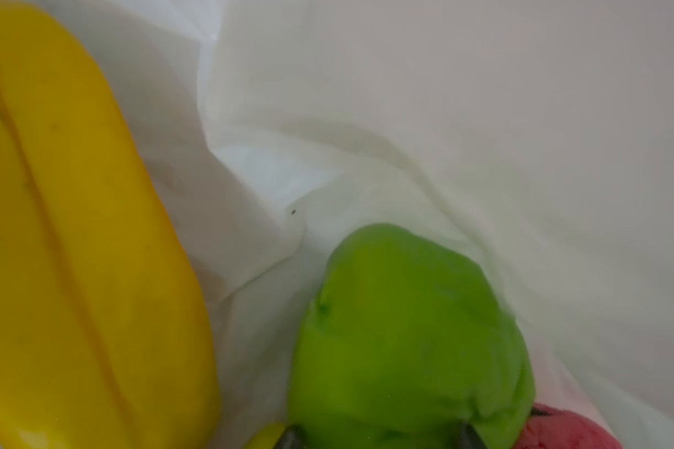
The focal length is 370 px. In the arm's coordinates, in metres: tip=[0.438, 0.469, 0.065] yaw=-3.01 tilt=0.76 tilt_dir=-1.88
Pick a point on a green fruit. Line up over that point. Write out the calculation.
Green fruit: pixel (404, 340)
Spot straight below the gripper: (373, 445)
Error right in the image ≈ 0.005 m
Error up in the image ≈ 0.025 m
Image right, in the arm's axes = (cos(yaw), sin(yaw)) = (cos(-3.01), sin(-3.01)) = (-0.991, -0.131)
Image up, in the arm's axes = (-sin(yaw), cos(yaw)) = (0.131, -0.991)
Move = error right × image right + error up × image up = 0.005 × (-0.991, -0.131) + 0.025 × (0.131, -0.991) = (-0.002, -0.025) m
Goal = tip + move = (0.438, 0.469) + (-0.002, -0.025) = (0.436, 0.444) m
Distance to move = √((-0.002)² + (-0.025)²) = 0.025 m
Lined up before the move (within 0.02 m)? 0.025 ≥ 0.02, so no
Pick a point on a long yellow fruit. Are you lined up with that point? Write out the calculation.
Long yellow fruit: pixel (30, 236)
Spot straight below the gripper: (373, 445)
Error right in the image ≈ -0.079 m
Error up in the image ≈ 0.048 m
Image right, in the arm's axes = (cos(yaw), sin(yaw)) = (cos(-3.01), sin(-3.01)) = (-0.991, -0.131)
Image up, in the arm's axes = (-sin(yaw), cos(yaw)) = (0.131, -0.991)
Move = error right × image right + error up × image up = -0.079 × (-0.991, -0.131) + 0.048 × (0.131, -0.991) = (0.085, -0.037) m
Goal = tip + move = (0.438, 0.469) + (0.085, -0.037) = (0.523, 0.432) m
Distance to move = √(0.085² + (-0.037)²) = 0.093 m
Lined up (within 0.02 m)? 0.093 ≥ 0.02, so no
